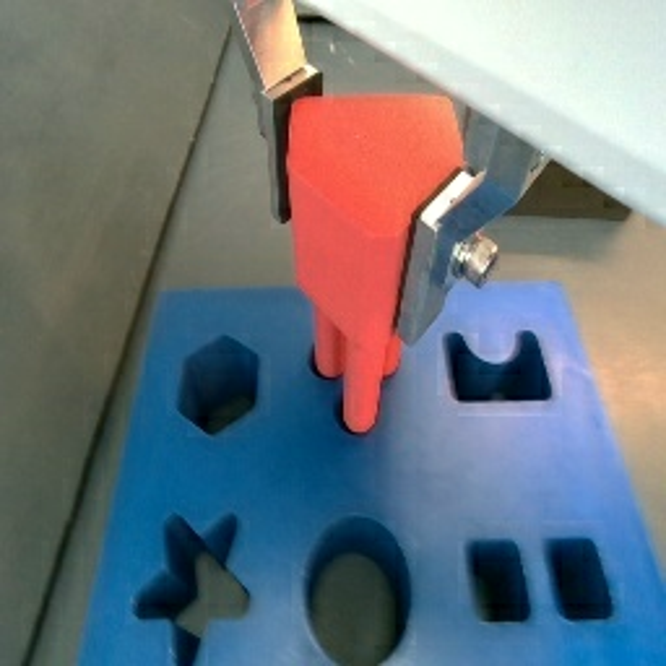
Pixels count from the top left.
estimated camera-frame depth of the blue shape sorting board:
18 centimetres
